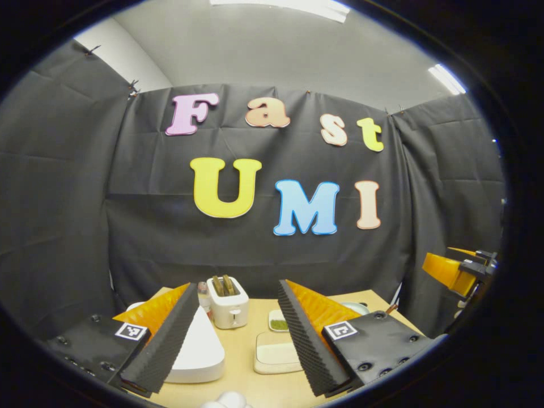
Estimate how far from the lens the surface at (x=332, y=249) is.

98.2 centimeters

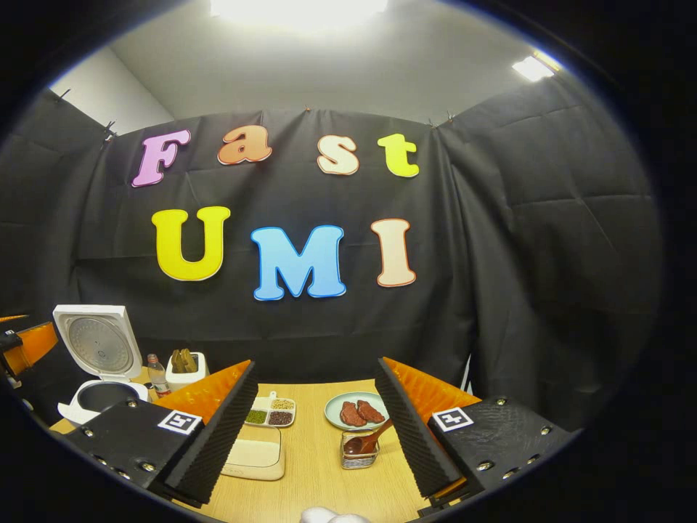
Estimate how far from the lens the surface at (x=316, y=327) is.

85.2 centimeters

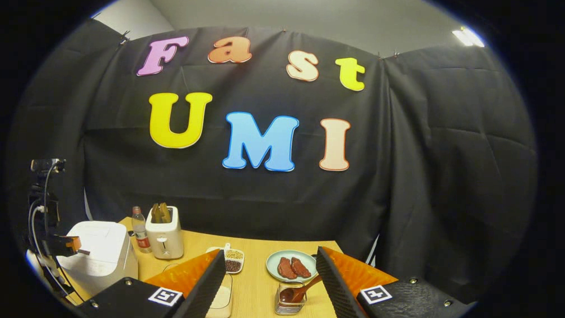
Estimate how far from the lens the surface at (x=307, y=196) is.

89.6 centimeters

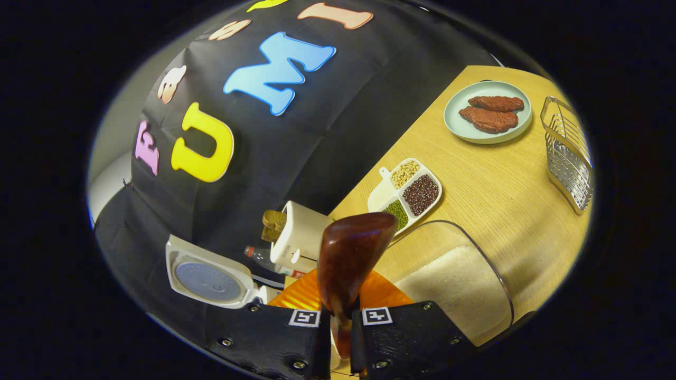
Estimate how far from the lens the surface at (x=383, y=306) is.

7.6 centimeters

